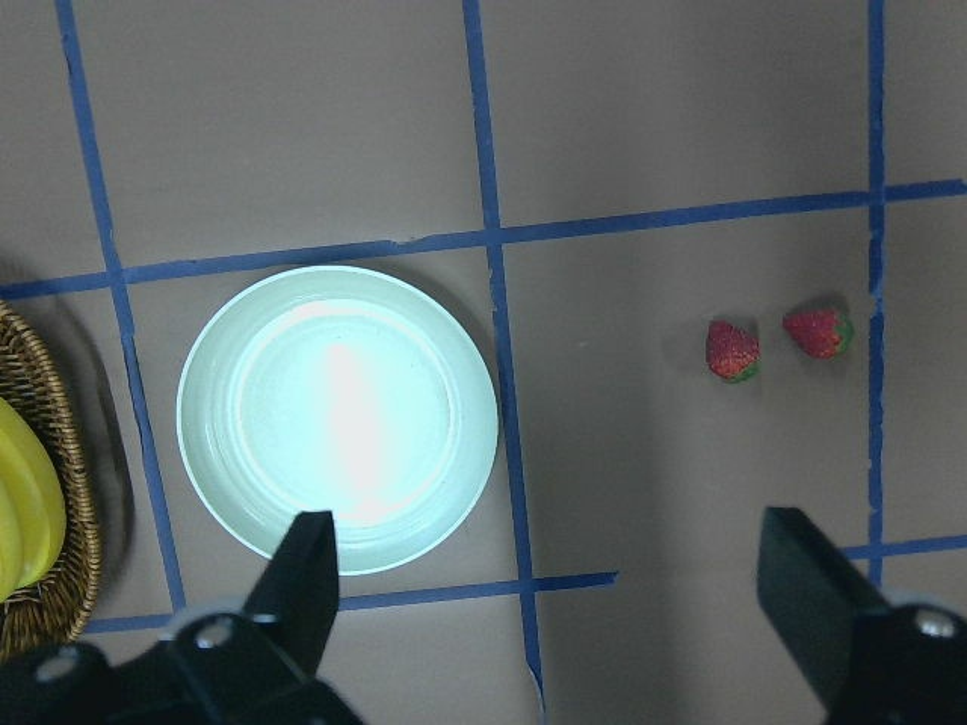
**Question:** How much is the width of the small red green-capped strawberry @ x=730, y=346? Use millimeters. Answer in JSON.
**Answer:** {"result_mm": 31}

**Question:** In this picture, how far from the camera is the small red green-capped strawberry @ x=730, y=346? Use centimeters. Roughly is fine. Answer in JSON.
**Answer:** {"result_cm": 43}

